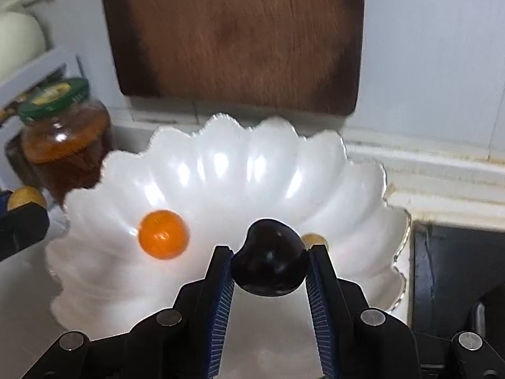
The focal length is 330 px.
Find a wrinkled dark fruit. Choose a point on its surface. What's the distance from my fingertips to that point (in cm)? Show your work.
Where the fingertips would meet: at (272, 256), depth ≈ 12.9 cm
Wrinkled dark fruit: at (272, 262), depth ≈ 11.1 cm
Ahead = object depth − fingertip depth = 11.1 − 12.9 = -1.8 cm
Right of the fingertips ≈ 0.0 cm
Down from the fingertips ≈ -0.3 cm
Distance = √(ahead² + right² + down²) = √((-1.8)² + 0.0² + (-0.3)²) = 1.8 cm
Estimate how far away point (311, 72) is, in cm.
27.9
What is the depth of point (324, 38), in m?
0.257
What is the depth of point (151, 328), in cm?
7.1
